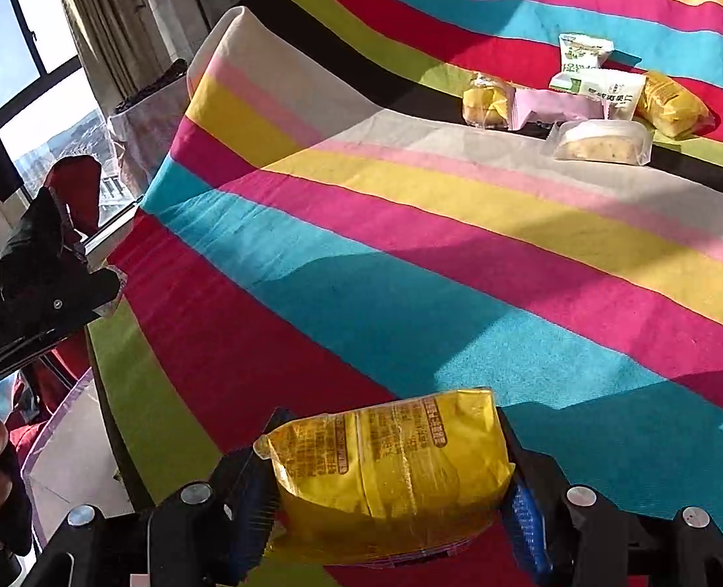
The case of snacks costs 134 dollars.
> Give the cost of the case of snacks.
The case of snacks costs 134 dollars.
> need distance the yellow snack bag at (393,471) to the point at (594,451)
Roughly is fine.
8 centimetres
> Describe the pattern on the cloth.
The cloth has wide stripes in many colours, including turquoise, magenta, yellow, green and black.
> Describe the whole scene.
A gripper holds a yellow packaged item above a colourful striped cloth in bright sunlight. A small group of other wrapped items sits further back on the cloth. A window with curtains is visible at the upper left, with dark equipment below it.
> Seen from the camera, which is farther off, the yellow snack bag at (393,471) or the point at (437,142)?
The point at (437,142)
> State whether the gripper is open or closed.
Closed around an item
> How far from the camera would you say the point at (73,407) is? Roughly is fine.
43 centimetres
